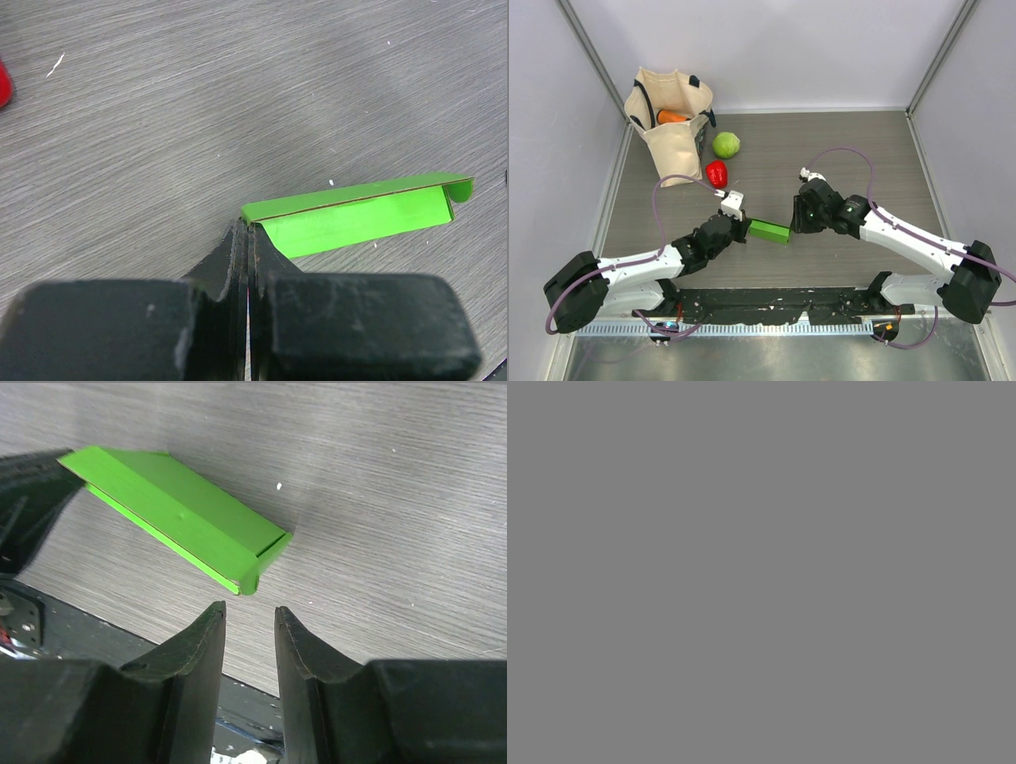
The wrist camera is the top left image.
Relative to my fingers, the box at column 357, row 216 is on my right.
